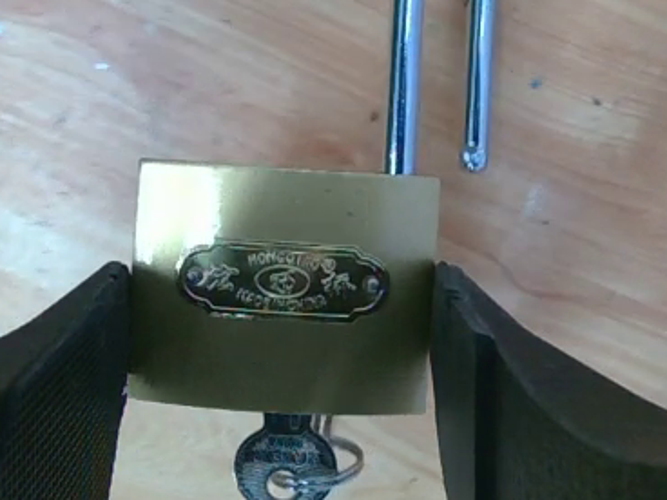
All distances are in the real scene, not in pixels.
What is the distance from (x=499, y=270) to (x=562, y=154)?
0.034m

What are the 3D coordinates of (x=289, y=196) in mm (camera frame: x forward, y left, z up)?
(143, 8, 10)

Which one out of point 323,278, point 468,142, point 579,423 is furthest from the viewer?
point 468,142

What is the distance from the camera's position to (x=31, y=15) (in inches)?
7.60

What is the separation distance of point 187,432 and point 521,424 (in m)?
0.152

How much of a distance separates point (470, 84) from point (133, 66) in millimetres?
85

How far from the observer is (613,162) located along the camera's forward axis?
19.6 cm

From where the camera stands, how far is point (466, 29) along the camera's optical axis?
0.621ft

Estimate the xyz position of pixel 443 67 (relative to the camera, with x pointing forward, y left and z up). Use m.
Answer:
(0.192, -0.027, 0.046)

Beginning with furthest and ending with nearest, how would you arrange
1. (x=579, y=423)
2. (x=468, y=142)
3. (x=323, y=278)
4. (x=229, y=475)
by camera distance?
(x=229, y=475) → (x=468, y=142) → (x=323, y=278) → (x=579, y=423)

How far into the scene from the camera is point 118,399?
4.98 inches

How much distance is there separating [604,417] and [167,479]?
0.167 meters

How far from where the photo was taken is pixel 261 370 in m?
0.142

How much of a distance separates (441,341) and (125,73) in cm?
11.4

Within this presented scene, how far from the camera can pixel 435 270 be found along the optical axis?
14.2 cm

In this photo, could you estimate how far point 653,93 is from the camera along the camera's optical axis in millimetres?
191

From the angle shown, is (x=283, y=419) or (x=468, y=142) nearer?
(x=283, y=419)

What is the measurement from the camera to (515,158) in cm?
19.6

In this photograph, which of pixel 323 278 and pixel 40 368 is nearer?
pixel 40 368

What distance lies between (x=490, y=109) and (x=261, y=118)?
0.058 meters

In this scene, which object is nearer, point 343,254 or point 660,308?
point 343,254

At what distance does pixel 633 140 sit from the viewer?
7.65 inches

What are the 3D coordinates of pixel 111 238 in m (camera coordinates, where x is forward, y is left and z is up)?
(0.206, 0.059, 0.003)
